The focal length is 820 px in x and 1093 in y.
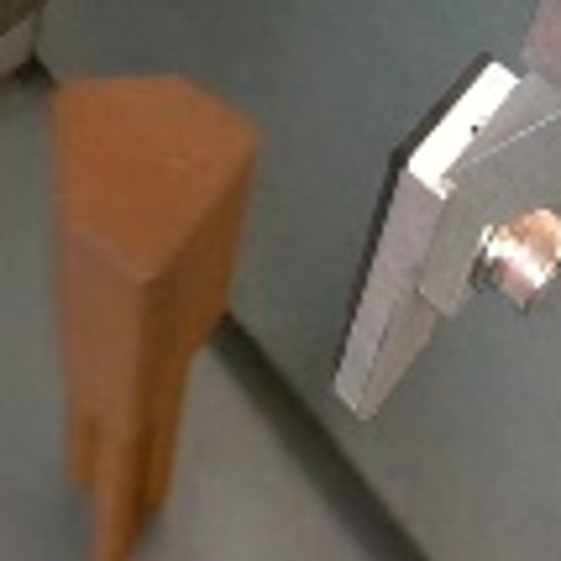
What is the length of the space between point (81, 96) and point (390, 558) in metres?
0.138

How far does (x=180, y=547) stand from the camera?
0.228 metres

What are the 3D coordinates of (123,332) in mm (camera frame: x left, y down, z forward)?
(30, 7, 153)

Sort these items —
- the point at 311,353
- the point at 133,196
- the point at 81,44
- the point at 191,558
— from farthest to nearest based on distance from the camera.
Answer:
the point at 81,44, the point at 311,353, the point at 191,558, the point at 133,196

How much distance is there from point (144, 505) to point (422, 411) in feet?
0.259

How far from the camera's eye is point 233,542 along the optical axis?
0.763 feet

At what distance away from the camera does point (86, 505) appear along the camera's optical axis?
0.745 ft

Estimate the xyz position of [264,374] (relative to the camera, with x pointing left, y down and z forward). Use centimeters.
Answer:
(0.6, 2.3, 26.5)

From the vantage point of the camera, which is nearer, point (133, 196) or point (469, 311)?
point (133, 196)

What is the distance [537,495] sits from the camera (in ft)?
0.736

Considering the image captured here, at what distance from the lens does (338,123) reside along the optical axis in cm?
25.6

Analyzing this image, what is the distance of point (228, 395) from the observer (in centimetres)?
25.8

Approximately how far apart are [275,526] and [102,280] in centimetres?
10.9

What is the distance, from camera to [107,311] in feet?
0.502

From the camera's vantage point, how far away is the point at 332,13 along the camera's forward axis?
262 mm

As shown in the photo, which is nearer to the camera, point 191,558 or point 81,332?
point 81,332

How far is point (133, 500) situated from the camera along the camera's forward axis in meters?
0.206

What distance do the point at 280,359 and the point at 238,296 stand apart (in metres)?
0.021

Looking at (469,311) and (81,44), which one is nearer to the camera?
(469,311)

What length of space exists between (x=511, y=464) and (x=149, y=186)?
122 mm

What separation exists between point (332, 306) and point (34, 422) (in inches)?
3.63

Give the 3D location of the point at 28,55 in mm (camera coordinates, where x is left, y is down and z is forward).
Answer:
(96, -65, 305)

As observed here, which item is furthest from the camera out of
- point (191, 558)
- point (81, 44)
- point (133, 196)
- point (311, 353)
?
point (81, 44)
